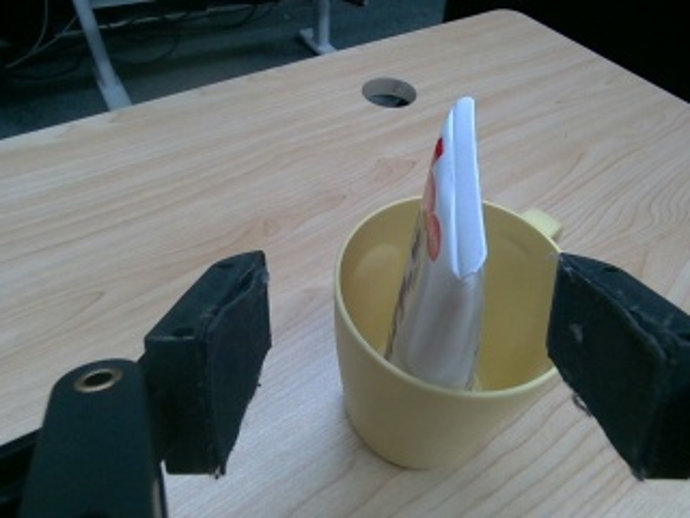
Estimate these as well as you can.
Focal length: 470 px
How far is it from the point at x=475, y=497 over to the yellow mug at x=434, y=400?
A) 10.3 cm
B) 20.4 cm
A
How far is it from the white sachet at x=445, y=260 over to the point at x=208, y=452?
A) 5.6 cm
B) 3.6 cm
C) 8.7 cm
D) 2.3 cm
A
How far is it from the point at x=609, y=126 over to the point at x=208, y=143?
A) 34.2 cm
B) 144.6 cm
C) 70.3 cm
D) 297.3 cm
A
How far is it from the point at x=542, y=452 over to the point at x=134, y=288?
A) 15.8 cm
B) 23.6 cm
B
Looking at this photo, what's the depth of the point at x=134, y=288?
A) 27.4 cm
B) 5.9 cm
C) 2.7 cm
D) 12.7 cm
A
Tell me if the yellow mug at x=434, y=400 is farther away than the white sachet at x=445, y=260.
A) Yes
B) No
A
